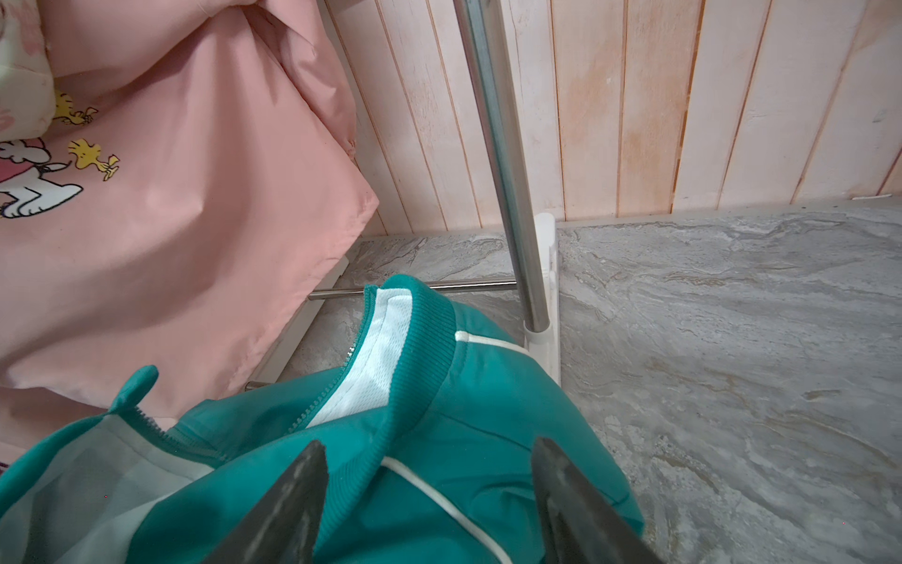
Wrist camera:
[request] To make the centring error on the pink jacket at [205, 200] worse, should the camera be rotated left or right?
[reply] Right
[request] Would the camera flash's light be weaker by the time it reached the teal jacket at [433, 410] than at the pink jacket at [205, 200]?
[reply] No
[request] If the teal jacket at [433, 410] and the pink jacket at [205, 200] were accidentally swapped, on which side of the pink jacket at [205, 200] would the teal jacket at [433, 410] then be, right or left?
[reply] Left
